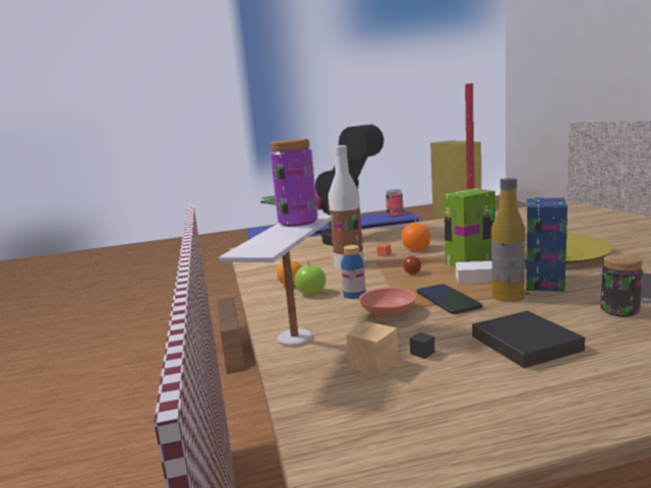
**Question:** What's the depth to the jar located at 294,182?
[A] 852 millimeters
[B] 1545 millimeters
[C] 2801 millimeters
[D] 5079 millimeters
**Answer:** A

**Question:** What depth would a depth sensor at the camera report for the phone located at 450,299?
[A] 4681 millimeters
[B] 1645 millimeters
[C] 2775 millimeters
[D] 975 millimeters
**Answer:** D

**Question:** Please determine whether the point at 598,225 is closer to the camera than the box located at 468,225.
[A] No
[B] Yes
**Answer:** A

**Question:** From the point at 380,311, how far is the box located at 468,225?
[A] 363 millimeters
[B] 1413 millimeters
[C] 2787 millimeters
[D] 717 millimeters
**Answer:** A

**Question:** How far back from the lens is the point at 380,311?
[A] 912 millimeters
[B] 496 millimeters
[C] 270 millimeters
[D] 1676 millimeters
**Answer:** A

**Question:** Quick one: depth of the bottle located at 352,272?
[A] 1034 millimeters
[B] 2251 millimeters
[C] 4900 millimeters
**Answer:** A

